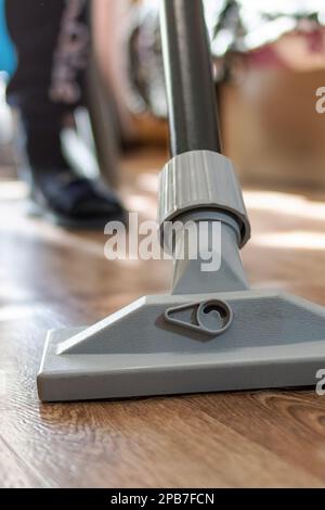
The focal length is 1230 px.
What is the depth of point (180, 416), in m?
0.638
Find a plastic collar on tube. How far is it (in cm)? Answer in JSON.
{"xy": [202, 189], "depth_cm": 69.6}
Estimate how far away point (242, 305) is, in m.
0.660
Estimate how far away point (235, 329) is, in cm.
66.2
